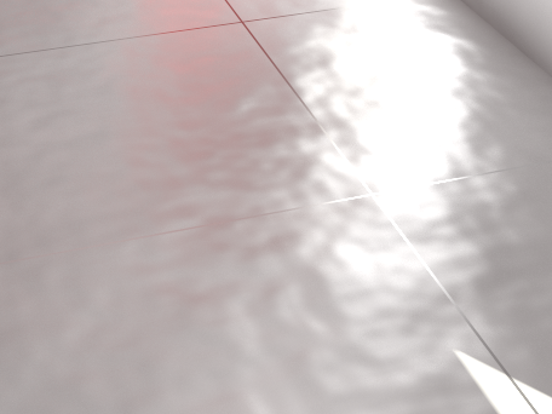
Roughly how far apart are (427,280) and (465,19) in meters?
2.00

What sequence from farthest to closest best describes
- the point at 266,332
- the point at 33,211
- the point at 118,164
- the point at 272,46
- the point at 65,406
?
1. the point at 272,46
2. the point at 118,164
3. the point at 33,211
4. the point at 266,332
5. the point at 65,406

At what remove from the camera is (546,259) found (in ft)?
12.1

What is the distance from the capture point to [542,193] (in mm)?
4020

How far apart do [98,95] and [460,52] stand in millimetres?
1647

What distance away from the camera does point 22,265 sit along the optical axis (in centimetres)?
357

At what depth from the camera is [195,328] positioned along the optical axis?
132 inches

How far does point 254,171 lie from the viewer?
13.4ft

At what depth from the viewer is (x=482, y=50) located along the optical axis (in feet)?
16.2

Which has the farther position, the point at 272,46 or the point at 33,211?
the point at 272,46

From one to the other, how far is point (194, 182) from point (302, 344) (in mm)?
944

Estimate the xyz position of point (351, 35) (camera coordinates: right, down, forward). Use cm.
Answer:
(35, -80, 502)

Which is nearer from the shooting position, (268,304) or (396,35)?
(268,304)

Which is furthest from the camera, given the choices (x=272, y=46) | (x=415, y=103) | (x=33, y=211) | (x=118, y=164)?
(x=272, y=46)

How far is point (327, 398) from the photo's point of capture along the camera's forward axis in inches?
123

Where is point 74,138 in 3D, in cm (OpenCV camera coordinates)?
(-80, -27, 423)

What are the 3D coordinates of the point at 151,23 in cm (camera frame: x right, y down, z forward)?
(-59, -88, 508)

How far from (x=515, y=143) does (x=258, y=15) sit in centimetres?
151

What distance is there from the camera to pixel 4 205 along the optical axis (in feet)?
12.6

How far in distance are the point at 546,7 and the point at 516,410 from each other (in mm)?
2166

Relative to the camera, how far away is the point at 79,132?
426 centimetres

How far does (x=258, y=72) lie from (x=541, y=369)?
6.55 feet

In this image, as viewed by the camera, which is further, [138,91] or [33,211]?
[138,91]
